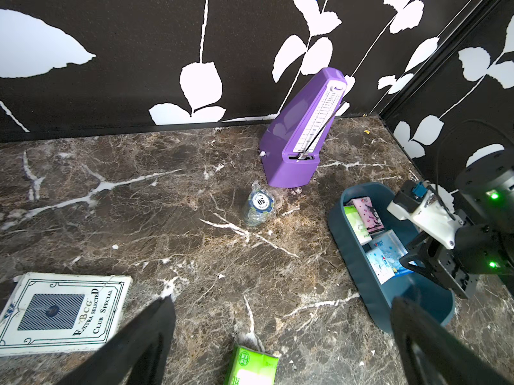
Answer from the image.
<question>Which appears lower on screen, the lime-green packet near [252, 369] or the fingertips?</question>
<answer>the lime-green packet near [252, 369]</answer>
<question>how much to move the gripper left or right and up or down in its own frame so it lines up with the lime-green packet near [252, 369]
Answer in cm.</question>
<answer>left 3.9; down 19.4</answer>
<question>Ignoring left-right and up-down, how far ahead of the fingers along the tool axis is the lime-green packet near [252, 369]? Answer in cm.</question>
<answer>6.8</answer>
